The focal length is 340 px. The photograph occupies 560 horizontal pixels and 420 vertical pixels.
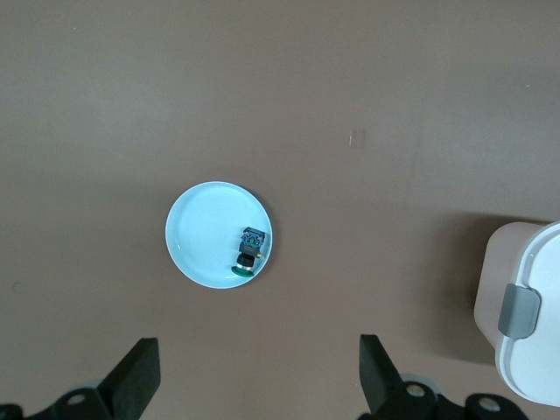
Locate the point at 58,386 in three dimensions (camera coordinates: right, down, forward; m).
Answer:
(-0.450, 0.346, 0.673)

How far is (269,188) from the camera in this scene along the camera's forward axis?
0.570 metres

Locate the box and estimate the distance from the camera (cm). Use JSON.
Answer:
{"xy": [533, 324], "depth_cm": 41.8}

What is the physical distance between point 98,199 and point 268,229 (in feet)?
1.023

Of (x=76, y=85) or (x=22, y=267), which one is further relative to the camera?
(x=22, y=267)

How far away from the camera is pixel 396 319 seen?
0.582 meters

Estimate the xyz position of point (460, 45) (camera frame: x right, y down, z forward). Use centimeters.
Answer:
(26.9, -25.5, 50.8)

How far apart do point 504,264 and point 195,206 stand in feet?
1.579

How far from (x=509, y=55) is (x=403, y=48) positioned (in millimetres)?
155

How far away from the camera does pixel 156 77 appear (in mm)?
561

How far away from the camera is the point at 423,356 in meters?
0.587

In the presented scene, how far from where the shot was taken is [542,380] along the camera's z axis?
43.4 cm

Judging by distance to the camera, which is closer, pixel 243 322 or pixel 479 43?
pixel 479 43

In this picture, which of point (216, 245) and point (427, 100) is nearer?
point (427, 100)

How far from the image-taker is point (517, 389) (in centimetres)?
44.2

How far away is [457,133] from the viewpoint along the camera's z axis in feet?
1.729

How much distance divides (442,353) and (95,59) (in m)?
0.777

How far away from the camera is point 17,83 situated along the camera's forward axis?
1.927ft
